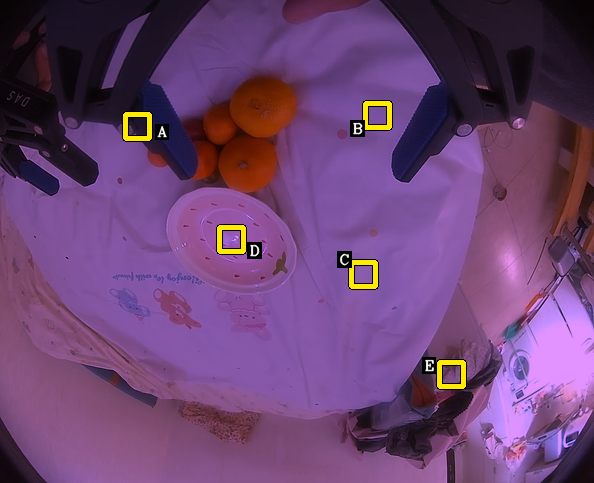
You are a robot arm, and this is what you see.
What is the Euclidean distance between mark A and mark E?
85.3 centimeters
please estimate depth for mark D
34.0 centimeters
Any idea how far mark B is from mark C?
21.8 centimeters
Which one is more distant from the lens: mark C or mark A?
Mark C
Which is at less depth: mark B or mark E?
Mark B
